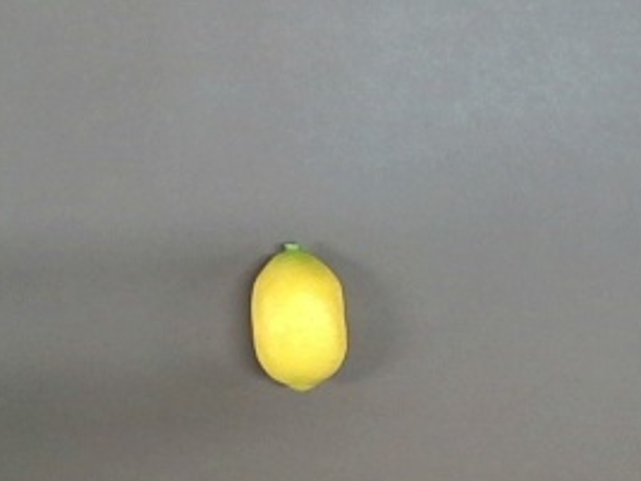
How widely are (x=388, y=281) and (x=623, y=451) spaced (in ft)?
0.662

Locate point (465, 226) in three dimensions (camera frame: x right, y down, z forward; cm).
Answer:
(9.7, -0.9, 61.1)

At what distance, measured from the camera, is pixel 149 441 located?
0.633m

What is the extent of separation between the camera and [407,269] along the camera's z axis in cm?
61.5

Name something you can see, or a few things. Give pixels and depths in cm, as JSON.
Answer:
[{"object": "lemon", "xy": [297, 319], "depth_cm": 56.3}]

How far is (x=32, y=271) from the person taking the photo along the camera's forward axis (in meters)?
0.621

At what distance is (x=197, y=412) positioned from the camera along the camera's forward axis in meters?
0.630

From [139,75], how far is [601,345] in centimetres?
35.4

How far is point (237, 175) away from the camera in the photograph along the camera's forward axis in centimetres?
61.1

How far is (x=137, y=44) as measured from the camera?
0.602 metres

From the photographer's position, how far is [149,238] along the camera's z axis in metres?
0.617

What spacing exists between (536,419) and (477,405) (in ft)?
0.140

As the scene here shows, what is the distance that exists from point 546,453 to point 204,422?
0.235m

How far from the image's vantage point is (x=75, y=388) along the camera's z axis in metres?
0.630

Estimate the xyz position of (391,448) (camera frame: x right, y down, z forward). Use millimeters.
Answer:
(49, 142, 630)
